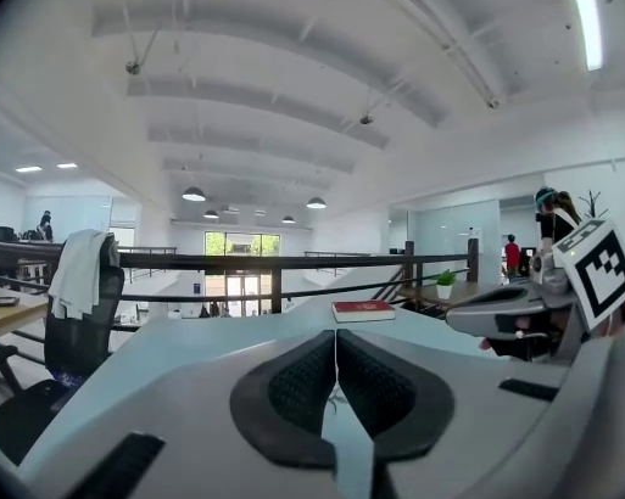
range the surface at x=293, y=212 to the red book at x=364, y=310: 6.07 m
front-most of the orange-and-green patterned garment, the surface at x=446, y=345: orange-and-green patterned garment not visible
